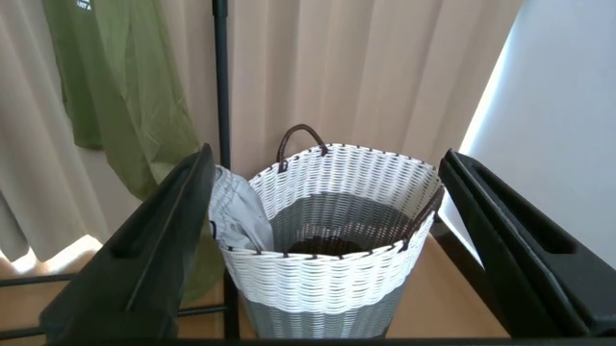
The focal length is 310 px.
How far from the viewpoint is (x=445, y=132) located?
101.6 centimetres

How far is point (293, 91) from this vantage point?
851 millimetres

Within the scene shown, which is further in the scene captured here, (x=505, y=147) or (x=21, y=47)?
(x=505, y=147)

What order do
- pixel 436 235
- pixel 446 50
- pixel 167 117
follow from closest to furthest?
pixel 167 117 < pixel 446 50 < pixel 436 235

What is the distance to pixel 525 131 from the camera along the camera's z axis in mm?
848

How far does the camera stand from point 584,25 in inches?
27.43

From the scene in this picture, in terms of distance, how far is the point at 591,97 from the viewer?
2.274ft

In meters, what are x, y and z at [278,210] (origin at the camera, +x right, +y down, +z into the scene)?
(-0.071, 0.095, 0.778)

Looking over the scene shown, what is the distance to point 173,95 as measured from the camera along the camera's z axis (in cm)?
42.3

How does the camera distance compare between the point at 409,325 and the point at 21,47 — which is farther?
the point at 409,325

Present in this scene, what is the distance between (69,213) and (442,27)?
1.161 m

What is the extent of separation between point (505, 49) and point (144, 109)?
961 mm

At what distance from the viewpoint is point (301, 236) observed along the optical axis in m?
0.895

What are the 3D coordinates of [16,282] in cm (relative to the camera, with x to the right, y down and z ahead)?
(-81.3, 30.5, 84.8)

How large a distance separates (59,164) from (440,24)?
1061mm

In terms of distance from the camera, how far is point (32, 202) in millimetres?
847

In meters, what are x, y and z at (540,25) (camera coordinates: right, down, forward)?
(0.602, -0.382, 0.787)

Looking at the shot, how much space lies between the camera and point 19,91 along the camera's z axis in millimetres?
662

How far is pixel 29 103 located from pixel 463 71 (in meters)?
1.114

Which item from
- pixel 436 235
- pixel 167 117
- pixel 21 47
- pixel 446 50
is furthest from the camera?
pixel 436 235

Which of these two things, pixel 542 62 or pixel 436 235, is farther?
pixel 436 235

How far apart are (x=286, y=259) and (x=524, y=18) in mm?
898

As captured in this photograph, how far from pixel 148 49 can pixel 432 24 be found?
723 millimetres
